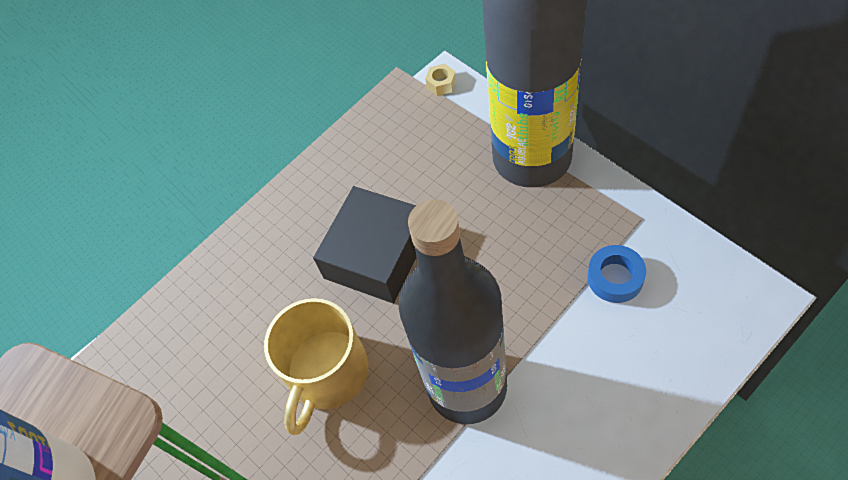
What's the depth to the nut at (438,74)? Round it.
35 inches
What's the distance to the mug at (313,353) from the camera position? Round it.
29 inches
From where the camera is, is point (491,169) the more distant one compared to the bottle at (453,319)?
Yes
How far off is the box at (368,245) from whoever took this picture? Round it.
29 inches
